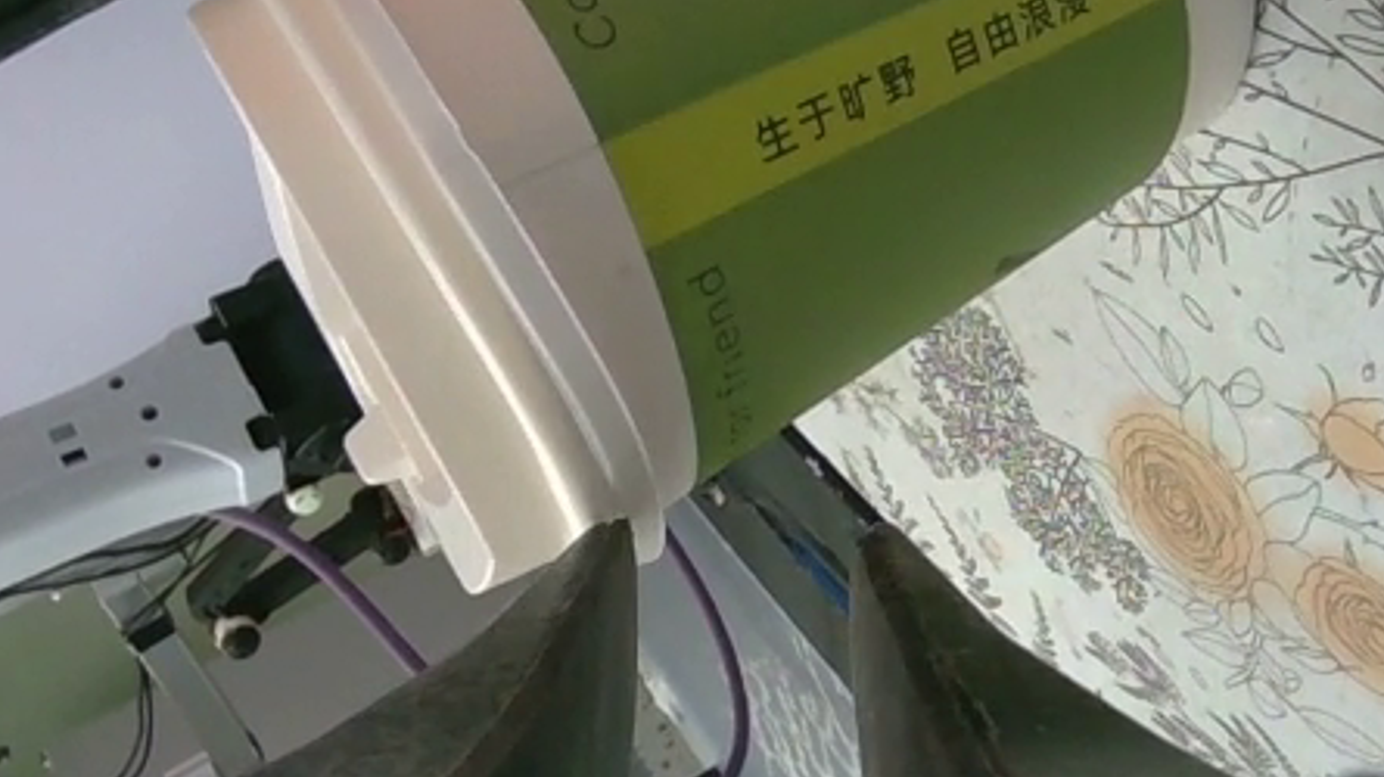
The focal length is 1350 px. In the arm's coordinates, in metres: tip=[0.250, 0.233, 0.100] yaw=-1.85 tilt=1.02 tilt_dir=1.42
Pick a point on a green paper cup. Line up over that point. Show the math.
Green paper cup: at (695, 88)
Going straight down, the gripper lands at: (1364, 192)
Offset right in the picture ≈ -0.029 m
Offset up in the picture ≈ 0.039 m
Picture right, in the arm's axes = (cos(yaw), sin(yaw)) = (cos(-1.85), sin(-1.85)) = (-0.276, -0.961)
Picture up, in the arm's axes = (-sin(yaw), cos(yaw)) = (0.961, -0.276)
Move = offset right · picture right + offset up · picture up = -0.029 · (-0.276, -0.961) + 0.039 · (0.961, -0.276) = (0.045, 0.017) m
New position = tip + move = (0.250, 0.233) + (0.045, 0.017) = (0.295, 0.250) m
Distance to move = √(0.045² + 0.017²) = 0.048 m
Lined up already (within 0.02 m)? 0.048 ≥ 0.02, so no
